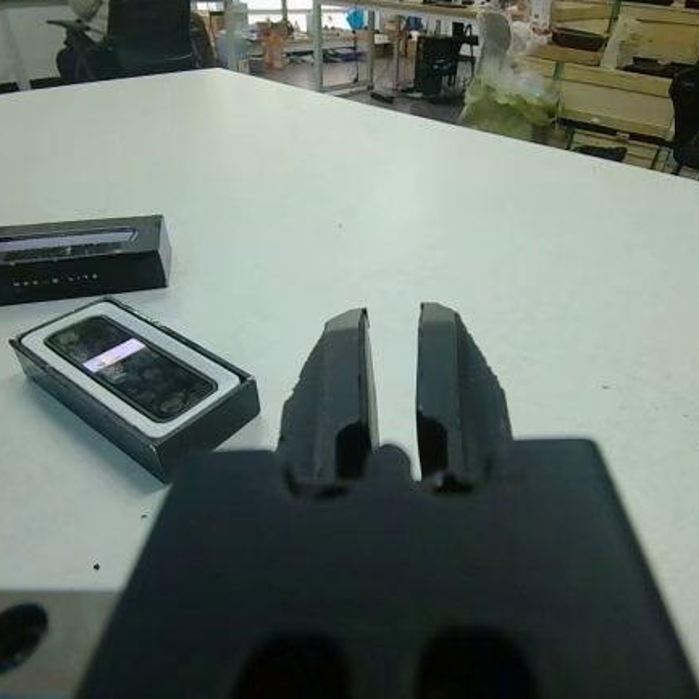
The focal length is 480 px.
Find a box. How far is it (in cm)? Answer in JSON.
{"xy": [155, 441], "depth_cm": 17.5}
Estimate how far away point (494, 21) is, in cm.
236.3
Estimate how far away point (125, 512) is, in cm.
17.3
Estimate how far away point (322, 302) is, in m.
0.294
